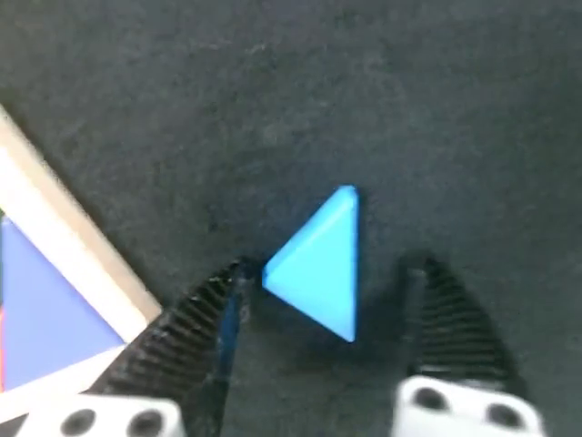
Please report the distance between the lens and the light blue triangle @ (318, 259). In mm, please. 109 millimeters
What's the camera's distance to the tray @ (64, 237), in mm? 106 millimeters
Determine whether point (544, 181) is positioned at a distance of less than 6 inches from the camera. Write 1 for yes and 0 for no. 1
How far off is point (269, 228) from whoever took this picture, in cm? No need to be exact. 11 centimeters
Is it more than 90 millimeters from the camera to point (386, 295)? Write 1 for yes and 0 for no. 1
